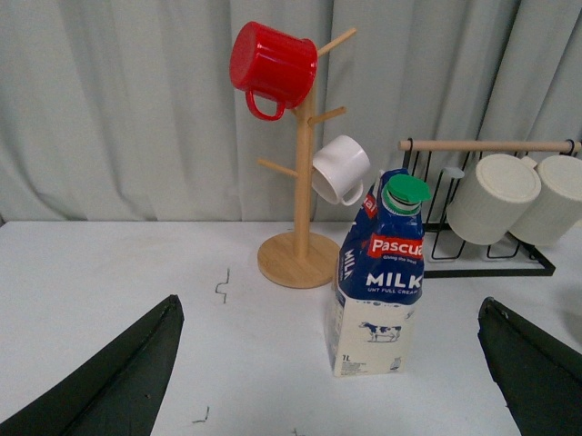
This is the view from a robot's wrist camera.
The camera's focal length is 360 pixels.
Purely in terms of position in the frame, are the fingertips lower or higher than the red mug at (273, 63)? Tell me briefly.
In the frame, the fingertips appear lower than the red mug at (273, 63).
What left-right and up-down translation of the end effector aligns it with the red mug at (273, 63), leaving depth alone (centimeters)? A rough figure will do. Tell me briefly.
Slide 3 cm left and 3 cm up.
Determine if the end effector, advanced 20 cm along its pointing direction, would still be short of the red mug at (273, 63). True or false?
true
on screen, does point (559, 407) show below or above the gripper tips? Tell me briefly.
In the picture, point (559, 407) is below the gripper tips.
